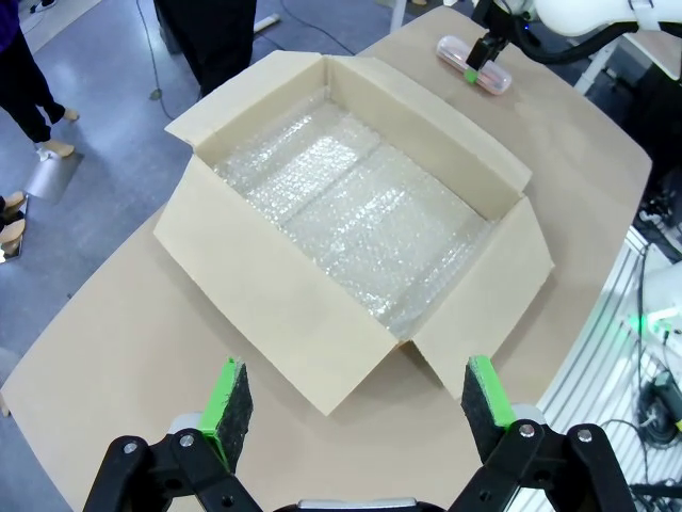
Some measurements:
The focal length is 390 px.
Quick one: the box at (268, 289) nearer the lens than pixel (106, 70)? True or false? true
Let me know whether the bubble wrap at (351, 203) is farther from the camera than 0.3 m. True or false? true
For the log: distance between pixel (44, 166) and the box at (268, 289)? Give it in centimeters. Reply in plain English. The actual distance between pixel (44, 166) and the box at (268, 289) is close to 191.2 cm.
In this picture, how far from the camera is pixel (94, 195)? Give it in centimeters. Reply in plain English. In camera coordinates, pixel (94, 195) has a depth of 152.6 cm.
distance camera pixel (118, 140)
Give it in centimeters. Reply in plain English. Pixel (118, 140) is at a depth of 163.6 cm.
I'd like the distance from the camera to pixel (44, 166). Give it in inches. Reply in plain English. Looking through the camera, pixel (44, 166) is about 60.9 in away.
